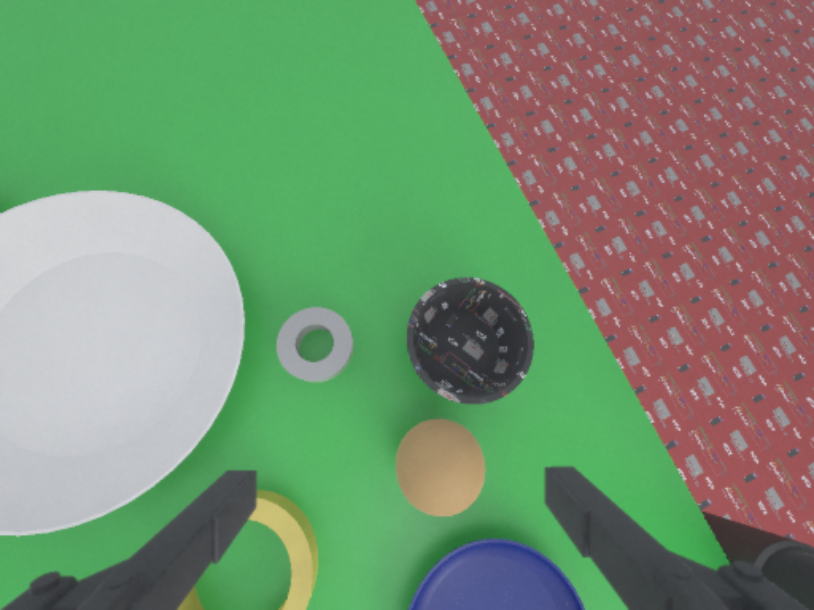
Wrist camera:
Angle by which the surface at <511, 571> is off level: 0 deg
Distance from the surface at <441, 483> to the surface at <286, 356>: 155 mm
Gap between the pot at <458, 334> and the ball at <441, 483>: 15 mm
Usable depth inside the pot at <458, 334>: 45 mm
